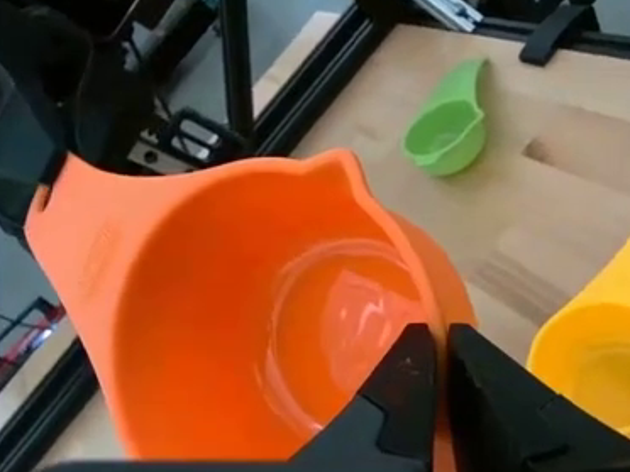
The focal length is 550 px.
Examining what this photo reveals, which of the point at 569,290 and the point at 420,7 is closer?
the point at 569,290

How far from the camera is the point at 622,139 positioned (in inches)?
12.37

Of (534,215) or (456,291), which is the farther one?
(534,215)

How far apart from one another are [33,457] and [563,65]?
59.6 cm

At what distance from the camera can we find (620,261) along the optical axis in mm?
243

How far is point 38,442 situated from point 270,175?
547 millimetres

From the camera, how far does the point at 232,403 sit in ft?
0.506

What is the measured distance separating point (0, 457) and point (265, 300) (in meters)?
0.572

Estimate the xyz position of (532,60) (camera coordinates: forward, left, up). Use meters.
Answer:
(0.396, -0.162, 0.131)

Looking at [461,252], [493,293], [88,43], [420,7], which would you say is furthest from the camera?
[420,7]

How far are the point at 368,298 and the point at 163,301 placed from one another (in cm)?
5.4

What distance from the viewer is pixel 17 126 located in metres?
0.176

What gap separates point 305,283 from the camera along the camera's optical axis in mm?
155

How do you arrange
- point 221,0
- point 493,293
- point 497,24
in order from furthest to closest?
point 221,0
point 497,24
point 493,293

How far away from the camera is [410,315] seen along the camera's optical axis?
5.43 inches

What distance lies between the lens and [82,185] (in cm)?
16.1

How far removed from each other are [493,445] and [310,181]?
7.5cm

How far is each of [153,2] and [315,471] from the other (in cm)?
25.0

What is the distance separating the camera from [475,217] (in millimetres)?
360

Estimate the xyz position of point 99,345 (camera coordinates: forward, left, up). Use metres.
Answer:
(0.146, 0.054, -0.028)

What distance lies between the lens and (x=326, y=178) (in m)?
0.125

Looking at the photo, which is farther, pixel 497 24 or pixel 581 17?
pixel 497 24

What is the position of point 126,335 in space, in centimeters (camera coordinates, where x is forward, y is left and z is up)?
(14.6, 4.7, -2.6)
